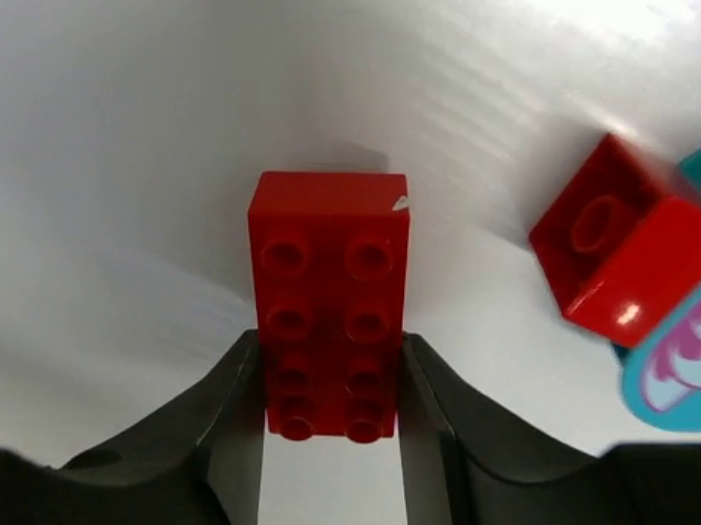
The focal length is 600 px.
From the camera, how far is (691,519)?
0.032 meters

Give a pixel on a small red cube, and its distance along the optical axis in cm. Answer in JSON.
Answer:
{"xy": [612, 251], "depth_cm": 11.4}

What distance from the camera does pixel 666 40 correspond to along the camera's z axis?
12.0 centimetres

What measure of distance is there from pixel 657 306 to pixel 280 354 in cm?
7.9

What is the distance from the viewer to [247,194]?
141 mm

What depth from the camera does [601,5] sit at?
11.6cm

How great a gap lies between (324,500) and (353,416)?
0.080 meters

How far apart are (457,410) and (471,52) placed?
7.3 centimetres

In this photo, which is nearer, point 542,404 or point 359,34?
point 359,34

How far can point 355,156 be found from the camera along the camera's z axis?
135mm

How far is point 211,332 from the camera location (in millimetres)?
164

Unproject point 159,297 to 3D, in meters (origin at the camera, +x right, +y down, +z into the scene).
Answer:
(-0.051, 0.009, 0.158)

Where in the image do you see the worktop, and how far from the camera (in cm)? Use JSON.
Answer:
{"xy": [61, 114], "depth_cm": 13.1}

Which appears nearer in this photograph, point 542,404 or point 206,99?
point 206,99

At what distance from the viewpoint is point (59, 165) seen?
0.451 feet

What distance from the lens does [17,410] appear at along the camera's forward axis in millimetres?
183

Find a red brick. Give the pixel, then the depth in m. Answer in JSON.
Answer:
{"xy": [329, 267], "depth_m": 0.120}

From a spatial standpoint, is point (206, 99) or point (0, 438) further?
point (0, 438)

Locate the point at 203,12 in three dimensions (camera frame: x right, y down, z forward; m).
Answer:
(-0.030, -0.050, 0.118)

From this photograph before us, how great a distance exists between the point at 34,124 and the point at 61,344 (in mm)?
66
